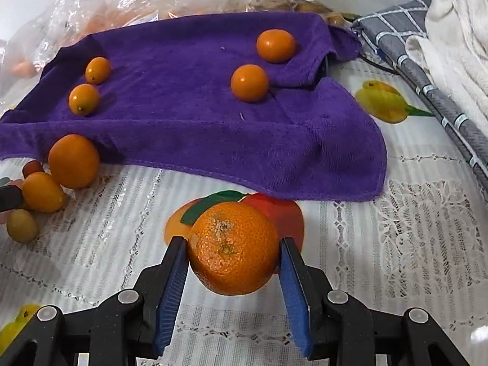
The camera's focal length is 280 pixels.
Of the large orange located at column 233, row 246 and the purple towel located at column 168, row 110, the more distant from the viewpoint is the purple towel.
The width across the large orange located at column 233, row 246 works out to 0.036 meters.
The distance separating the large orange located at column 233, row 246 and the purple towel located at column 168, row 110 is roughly 0.167 meters.
